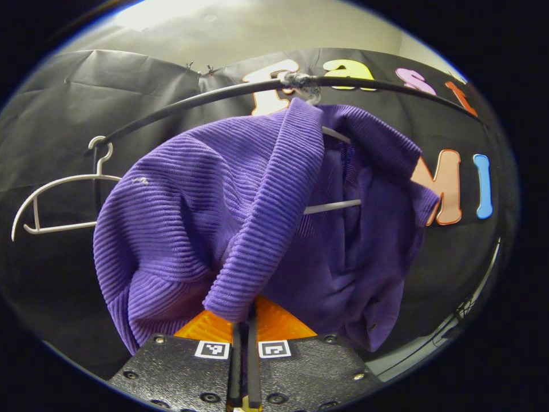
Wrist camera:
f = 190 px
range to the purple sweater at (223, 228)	9 centimetres
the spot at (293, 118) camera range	12 centimetres
